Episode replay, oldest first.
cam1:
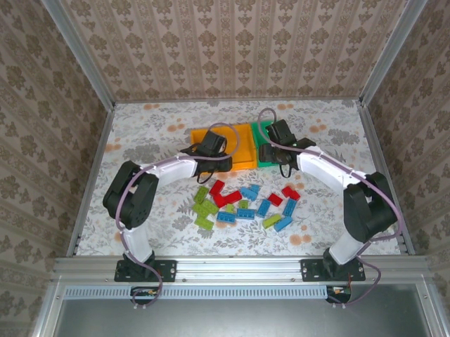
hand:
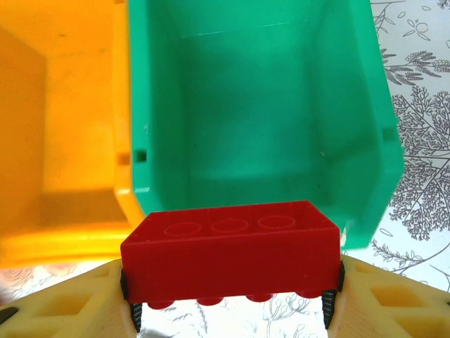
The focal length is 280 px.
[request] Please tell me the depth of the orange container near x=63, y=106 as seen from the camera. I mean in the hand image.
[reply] It's about 224 mm away.
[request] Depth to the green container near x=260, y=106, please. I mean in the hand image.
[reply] It's 207 mm away.
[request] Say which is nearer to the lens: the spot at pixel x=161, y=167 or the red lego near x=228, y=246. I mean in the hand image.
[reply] Looks like the red lego near x=228, y=246.
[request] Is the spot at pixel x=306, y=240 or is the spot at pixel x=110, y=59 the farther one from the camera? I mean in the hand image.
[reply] Farther: the spot at pixel x=110, y=59
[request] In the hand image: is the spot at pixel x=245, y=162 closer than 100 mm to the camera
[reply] No.
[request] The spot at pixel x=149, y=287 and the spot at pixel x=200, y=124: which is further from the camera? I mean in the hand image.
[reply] The spot at pixel x=200, y=124 is the farther one.
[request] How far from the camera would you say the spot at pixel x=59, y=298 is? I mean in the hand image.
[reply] 69 mm or so.
